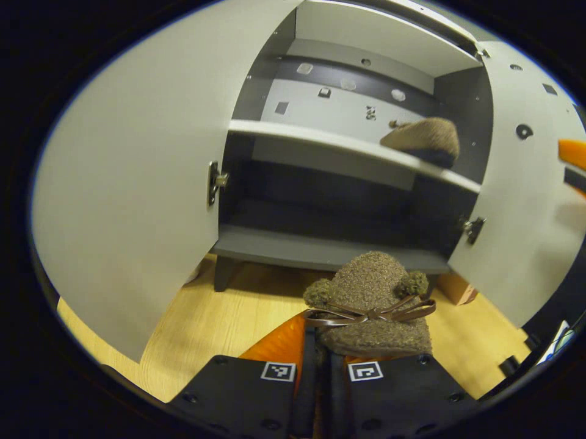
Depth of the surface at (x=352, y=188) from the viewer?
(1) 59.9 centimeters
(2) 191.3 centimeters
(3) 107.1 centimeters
(1) 59.9 centimeters
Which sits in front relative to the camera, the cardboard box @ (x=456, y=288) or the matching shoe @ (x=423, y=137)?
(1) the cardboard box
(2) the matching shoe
(2) the matching shoe
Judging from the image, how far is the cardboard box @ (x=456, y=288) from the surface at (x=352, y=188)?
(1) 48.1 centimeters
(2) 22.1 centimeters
(1) 48.1 centimeters
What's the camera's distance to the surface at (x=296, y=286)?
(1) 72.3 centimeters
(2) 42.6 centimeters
(2) 42.6 centimeters
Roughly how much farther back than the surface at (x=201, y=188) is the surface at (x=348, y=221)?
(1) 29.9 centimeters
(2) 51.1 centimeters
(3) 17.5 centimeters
(1) 29.9 centimeters
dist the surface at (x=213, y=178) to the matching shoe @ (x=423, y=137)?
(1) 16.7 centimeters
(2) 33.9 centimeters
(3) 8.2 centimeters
(2) 33.9 centimeters
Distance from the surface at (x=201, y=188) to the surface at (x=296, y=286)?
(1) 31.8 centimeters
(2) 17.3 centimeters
(1) 31.8 centimeters
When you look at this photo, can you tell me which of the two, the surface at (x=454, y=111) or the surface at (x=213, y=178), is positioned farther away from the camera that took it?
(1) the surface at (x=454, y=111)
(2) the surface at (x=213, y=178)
(1) the surface at (x=454, y=111)
